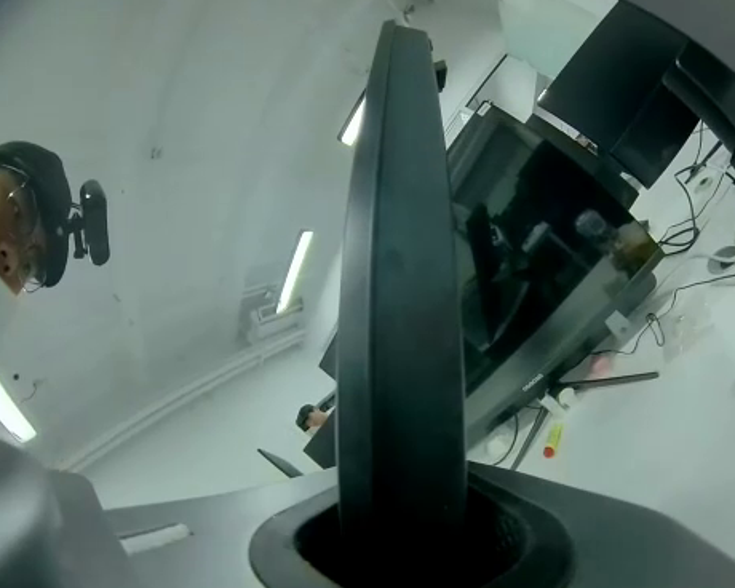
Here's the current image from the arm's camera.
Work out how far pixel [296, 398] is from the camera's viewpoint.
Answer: 351.4 cm.
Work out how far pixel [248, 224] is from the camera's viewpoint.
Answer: 301.3 cm.
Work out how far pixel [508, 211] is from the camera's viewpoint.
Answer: 32.5 cm.
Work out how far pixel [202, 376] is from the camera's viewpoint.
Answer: 279.4 cm.
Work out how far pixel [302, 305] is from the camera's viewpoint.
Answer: 438.1 cm.
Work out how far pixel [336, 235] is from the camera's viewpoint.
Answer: 396.6 cm.
